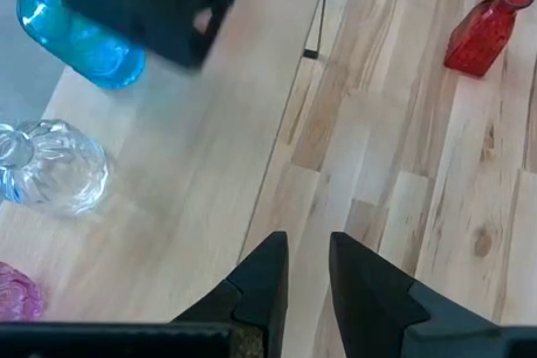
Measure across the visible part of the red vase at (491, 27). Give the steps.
Real span: about 5.4 cm
Edges: (469, 12), (508, 39)
Apparent span = sqrt((508 - 469)^2 + (39 - 12)^2) = 47 px
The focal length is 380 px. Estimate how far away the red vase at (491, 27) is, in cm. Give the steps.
Distance from the camera = focal length * real span / apparent span = 380 * 5.4 / 47 = 43.7 cm
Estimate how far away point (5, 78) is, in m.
1.439
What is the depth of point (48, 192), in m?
0.262
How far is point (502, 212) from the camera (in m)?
0.434
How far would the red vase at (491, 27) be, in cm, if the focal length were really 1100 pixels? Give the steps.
Distance from the camera = focal length * real span / apparent span = 1100 * 5.4 / 47 = 126.4 cm
